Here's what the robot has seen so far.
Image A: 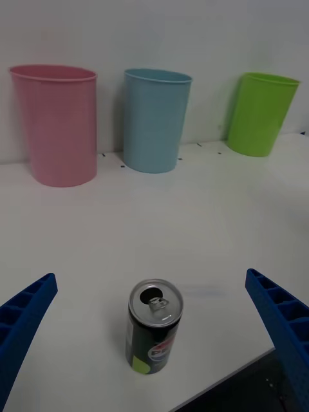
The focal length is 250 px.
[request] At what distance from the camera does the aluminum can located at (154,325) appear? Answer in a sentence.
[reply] In this image, the depth of the aluminum can located at (154,325) is roughly 22.2 centimeters.
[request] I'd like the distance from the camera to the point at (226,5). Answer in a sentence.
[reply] The picture puts the point at (226,5) at a depth of 64.9 centimeters.
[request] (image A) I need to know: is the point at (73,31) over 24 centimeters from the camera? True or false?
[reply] True.
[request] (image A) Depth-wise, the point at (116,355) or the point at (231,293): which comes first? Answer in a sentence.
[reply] Of the point at (116,355) and the point at (231,293), the shallower in depth is the point at (116,355).
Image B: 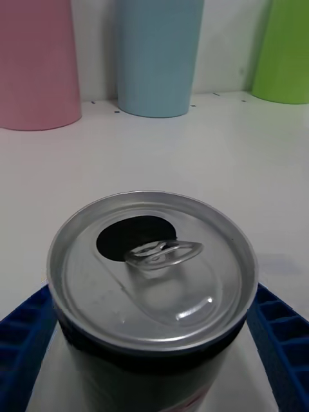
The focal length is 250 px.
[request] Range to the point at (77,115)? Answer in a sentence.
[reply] In this image, the depth of the point at (77,115) is roughly 44.5 centimeters.
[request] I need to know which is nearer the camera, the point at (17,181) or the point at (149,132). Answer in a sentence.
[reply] Checking the point at (17,181) against the point at (149,132), the one with less depth is the point at (17,181).
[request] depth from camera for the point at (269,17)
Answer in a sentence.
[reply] The picture puts the point at (269,17) at a depth of 59.8 centimeters.
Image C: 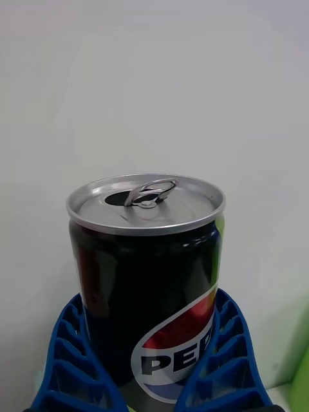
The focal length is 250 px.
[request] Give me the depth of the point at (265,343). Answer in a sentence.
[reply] From the viewpoint of this photo, the point at (265,343) is 40.6 centimeters away.
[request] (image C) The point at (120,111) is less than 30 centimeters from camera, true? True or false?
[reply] True.
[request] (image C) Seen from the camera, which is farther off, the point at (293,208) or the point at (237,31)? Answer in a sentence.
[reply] Of the two, the point at (293,208) and the point at (237,31), the farther is the point at (293,208).
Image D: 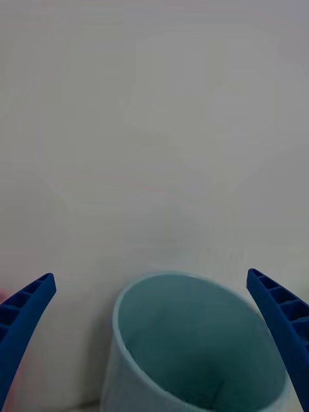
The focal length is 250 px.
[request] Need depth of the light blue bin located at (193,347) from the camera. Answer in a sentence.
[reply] The range from the camera to the light blue bin located at (193,347) is 33.2 centimeters.
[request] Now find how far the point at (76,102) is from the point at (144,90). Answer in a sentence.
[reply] As the crow flies, the point at (144,90) to the point at (76,102) is 6.2 centimeters.
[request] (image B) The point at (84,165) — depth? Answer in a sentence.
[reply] Seen from the camera, the point at (84,165) lies at a depth of 31.5 centimeters.
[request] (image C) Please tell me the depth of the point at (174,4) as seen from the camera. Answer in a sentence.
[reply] The distance between the lens and the point at (174,4) is 19.7 centimeters.
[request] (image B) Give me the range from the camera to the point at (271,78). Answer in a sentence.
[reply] The point at (271,78) is at a depth of 61.9 centimeters.
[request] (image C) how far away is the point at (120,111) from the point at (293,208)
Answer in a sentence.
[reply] The estimated distance from the point at (120,111) to the point at (293,208) is 24.7 centimeters.
